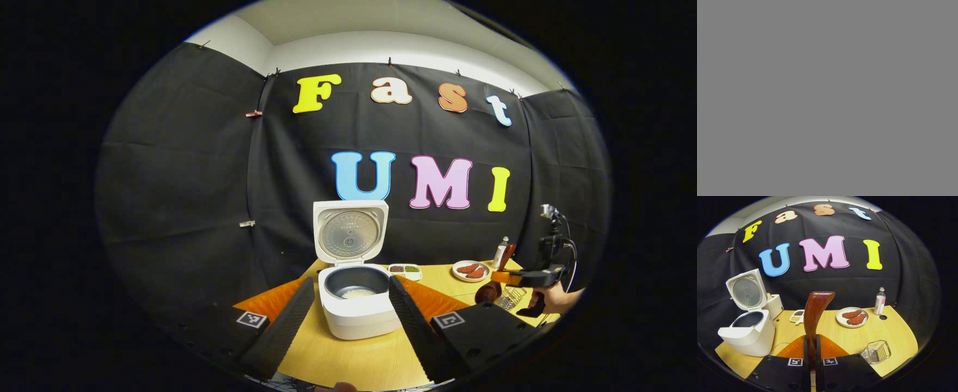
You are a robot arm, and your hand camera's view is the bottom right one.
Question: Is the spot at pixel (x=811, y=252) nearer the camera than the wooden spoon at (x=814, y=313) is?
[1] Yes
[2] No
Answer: [2] No

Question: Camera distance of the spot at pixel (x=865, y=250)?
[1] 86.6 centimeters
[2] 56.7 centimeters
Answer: [2] 56.7 centimeters

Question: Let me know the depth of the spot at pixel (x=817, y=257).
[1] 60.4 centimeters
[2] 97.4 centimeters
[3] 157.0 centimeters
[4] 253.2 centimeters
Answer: [1] 60.4 centimeters

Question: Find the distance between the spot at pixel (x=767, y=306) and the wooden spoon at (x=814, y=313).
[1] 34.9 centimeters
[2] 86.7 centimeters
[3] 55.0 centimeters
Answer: [3] 55.0 centimeters

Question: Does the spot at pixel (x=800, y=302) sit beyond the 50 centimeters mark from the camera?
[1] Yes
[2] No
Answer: [1] Yes

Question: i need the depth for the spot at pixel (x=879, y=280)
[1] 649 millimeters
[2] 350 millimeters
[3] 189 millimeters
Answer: [1] 649 millimeters

